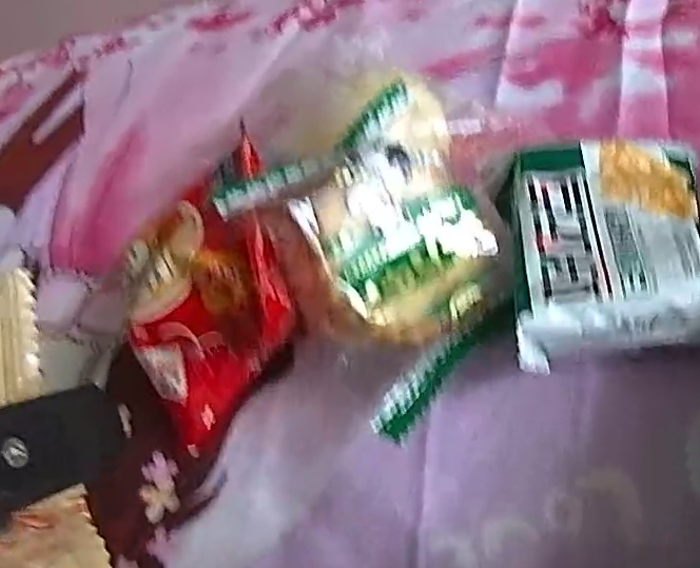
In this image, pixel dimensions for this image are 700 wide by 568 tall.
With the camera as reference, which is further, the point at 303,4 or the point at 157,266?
the point at 303,4

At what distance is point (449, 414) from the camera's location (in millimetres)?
170

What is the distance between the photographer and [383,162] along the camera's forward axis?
0.531 ft

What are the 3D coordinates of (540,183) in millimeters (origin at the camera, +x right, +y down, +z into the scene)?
(51, -29, 173)

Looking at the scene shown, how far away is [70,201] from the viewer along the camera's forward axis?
281 millimetres

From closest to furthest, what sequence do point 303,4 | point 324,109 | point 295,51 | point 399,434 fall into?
point 399,434, point 324,109, point 295,51, point 303,4

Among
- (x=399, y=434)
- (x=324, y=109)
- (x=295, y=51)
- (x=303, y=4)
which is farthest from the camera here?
(x=303, y=4)

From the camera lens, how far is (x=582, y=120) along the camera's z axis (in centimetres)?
22.0

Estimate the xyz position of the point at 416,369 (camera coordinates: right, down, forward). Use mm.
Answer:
(17, 21, 162)

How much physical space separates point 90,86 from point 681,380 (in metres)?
0.341

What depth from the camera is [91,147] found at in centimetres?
30.3

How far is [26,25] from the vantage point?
53.0cm

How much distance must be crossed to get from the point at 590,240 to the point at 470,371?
49mm

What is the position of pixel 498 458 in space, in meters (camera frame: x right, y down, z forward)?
(0.038, 0.045, 0.159)

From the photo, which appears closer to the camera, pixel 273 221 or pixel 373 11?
pixel 273 221

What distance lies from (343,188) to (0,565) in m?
0.111

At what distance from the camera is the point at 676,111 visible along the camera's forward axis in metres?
0.212

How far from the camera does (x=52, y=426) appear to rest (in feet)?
0.365

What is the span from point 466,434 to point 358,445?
0.098 feet

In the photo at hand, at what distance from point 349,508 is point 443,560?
2.9 cm

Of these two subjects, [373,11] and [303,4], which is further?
[303,4]

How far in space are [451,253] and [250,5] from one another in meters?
0.260

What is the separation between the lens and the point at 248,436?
0.187 m
